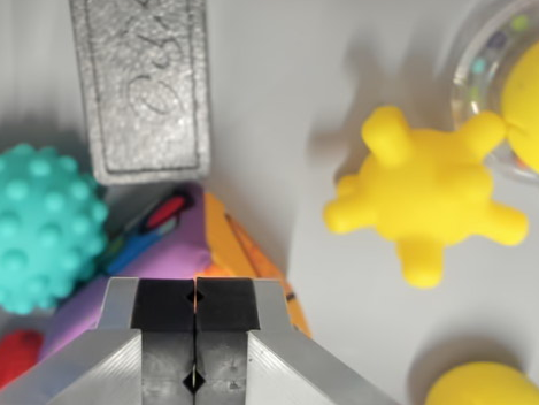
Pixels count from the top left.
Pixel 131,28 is 2.6 centimeters above the work surface.
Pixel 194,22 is 2.5 centimeters above the work surface.
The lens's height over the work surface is 25.0 centimeters.
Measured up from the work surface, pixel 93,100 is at 2.8 centimeters.
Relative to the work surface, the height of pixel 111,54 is 2.7 centimeters.
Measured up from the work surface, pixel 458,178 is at 4.9 centimeters.
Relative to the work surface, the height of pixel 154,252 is 5.2 centimeters.
